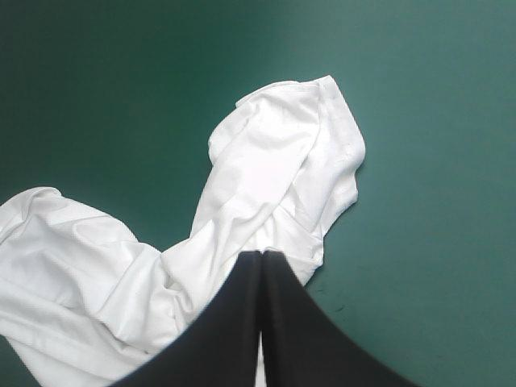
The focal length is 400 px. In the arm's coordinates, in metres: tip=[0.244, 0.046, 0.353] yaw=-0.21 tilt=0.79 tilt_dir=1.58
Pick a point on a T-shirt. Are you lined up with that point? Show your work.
T-shirt: pixel (274, 161)
Where the gripper would land, going straight down: (318, 325)
Gap right in the picture ≈ -0.039 m
Gap up in the picture ≈ 0.163 m
Picture right, in the arm's axes = (cos(yaw), sin(yaw)) = (cos(-0.21), sin(-0.21)) = (0.978, -0.208)
Picture up, in the arm's axes = (-sin(yaw), cos(yaw)) = (0.208, 0.978)
Move = gap right × picture right + gap up × picture up = -0.039 × (0.978, -0.208) + 0.163 × (0.208, 0.978) = (-0.004, 0.168) m
New position = tip + move = (0.244, 0.046) + (-0.004, 0.168) = (0.240, 0.214) m
Distance to move = √((-0.004)² + 0.168²) = 0.168 m
Lined up (within 0.02 m)? 0.168 ≥ 0.02, so no
